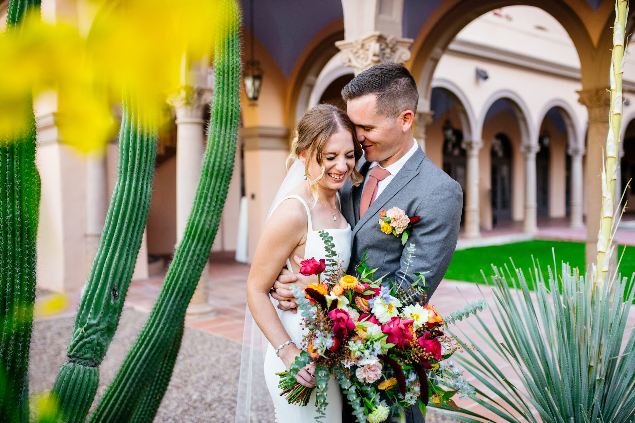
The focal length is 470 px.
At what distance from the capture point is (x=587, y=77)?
6.95 m

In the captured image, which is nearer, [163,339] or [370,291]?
[370,291]

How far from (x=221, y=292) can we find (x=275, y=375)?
649 cm

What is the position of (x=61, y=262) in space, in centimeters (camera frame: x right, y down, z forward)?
(-458, 92, 832)

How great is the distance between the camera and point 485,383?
2082mm

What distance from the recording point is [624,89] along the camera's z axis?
18.5m

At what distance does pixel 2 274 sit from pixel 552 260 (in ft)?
36.4

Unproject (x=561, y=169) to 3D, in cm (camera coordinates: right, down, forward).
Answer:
(1253, -215, 2389)

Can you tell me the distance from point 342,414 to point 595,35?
7.23 metres

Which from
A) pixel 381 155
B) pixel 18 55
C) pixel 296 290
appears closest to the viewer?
pixel 18 55

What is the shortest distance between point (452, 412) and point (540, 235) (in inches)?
561

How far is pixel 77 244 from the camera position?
8.45 m

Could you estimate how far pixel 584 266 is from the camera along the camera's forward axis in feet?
31.1

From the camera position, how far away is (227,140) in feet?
10.5

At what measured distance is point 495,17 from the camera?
15219mm

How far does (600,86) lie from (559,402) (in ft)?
20.8

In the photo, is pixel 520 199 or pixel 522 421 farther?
pixel 520 199

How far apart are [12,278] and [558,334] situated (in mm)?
2250

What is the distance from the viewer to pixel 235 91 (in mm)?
3066

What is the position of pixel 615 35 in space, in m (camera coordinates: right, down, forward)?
(1.15, -0.68, 1.80)

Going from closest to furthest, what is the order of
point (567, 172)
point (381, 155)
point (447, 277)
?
1. point (381, 155)
2. point (447, 277)
3. point (567, 172)

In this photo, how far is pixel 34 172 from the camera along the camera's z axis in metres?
1.98

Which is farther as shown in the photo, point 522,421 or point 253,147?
point 253,147
